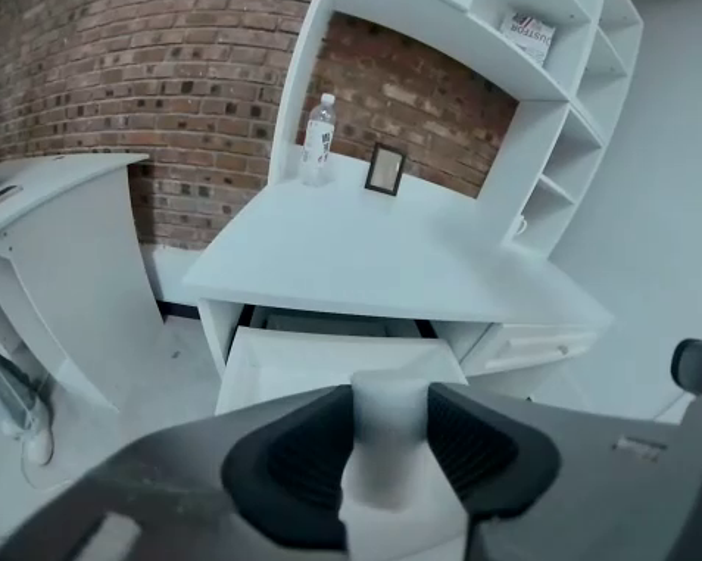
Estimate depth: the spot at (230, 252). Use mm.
244
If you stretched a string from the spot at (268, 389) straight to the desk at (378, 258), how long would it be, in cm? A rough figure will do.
26
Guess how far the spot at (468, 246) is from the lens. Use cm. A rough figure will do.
49
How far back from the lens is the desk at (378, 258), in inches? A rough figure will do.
12
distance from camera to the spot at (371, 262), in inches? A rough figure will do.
12
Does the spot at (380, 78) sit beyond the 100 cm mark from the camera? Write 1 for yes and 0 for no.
0
